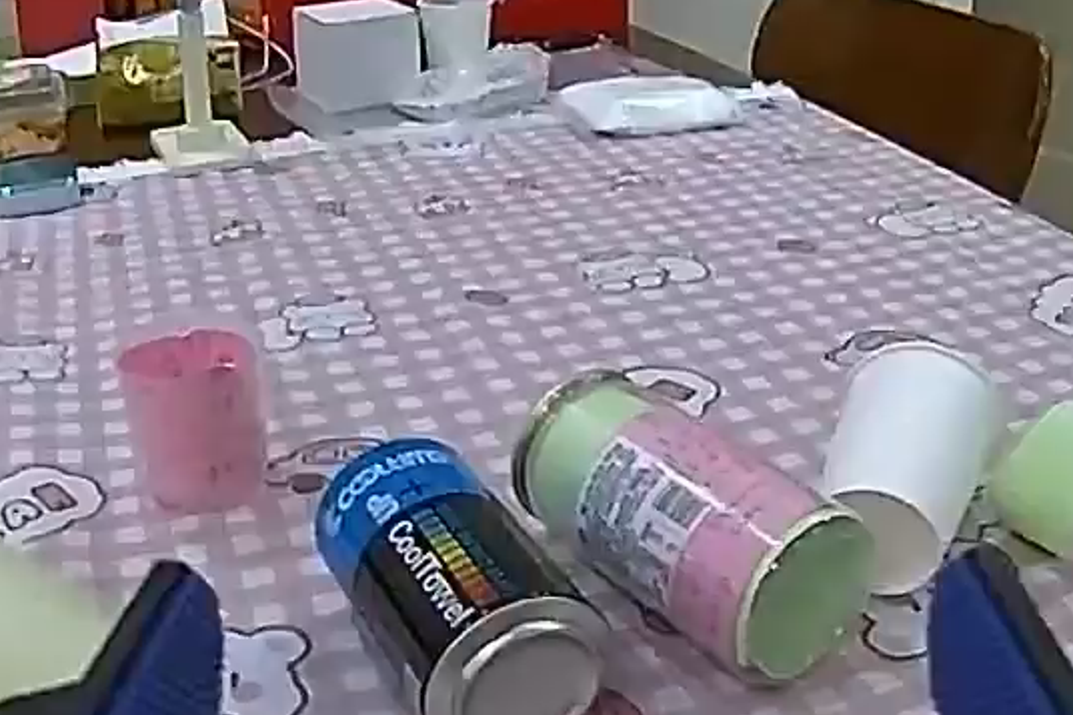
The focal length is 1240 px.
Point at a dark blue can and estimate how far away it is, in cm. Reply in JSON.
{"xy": [465, 595], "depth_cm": 36.0}
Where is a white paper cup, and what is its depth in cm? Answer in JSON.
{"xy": [911, 455], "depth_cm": 44.7}
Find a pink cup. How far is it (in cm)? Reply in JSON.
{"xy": [195, 415], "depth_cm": 48.6}
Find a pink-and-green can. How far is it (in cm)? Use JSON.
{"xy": [691, 525], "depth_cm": 40.3}
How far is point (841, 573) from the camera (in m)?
0.41
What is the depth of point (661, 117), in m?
1.03
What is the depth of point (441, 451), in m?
0.44
